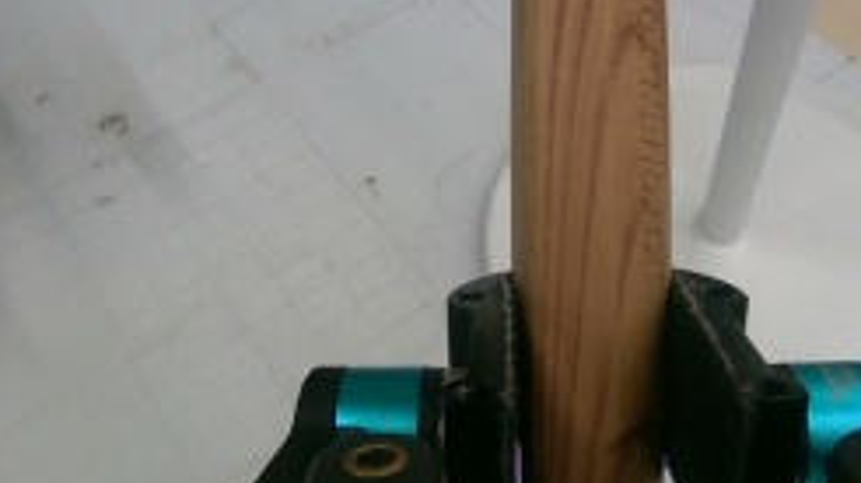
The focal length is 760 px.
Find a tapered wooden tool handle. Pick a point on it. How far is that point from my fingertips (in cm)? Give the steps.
Where the fingertips would meet: at (570, 351), depth ~ 11.2 cm
Tapered wooden tool handle: at (589, 127), depth ~ 9.4 cm
Forward = object depth - fingertip depth = 9.4 - 11.2 = -1.8 cm
Right of the fingertips ~ 0.1 cm
Down from the fingertips ~ -2.9 cm
Straight-line distance = sqrt(forward**2 + right**2 + down**2) = sqrt((-1.8)**2 + 0.1**2 + (-2.9)**2) = 3.4 cm
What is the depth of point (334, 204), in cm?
36.9
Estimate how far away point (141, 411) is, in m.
0.316
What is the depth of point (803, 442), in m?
0.074
